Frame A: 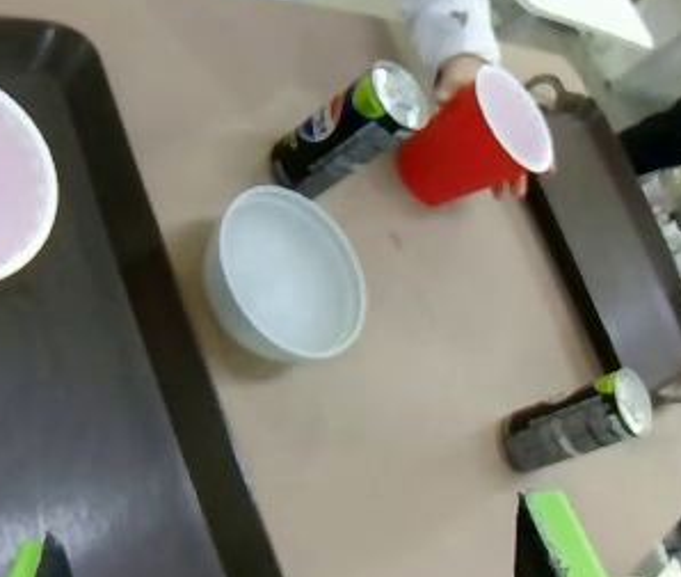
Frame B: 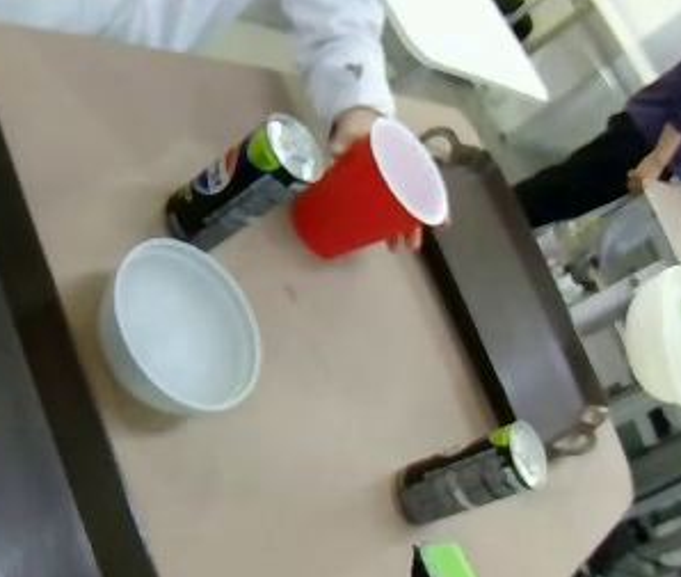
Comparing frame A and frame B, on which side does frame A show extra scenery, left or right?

left

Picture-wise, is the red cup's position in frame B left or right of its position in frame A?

left

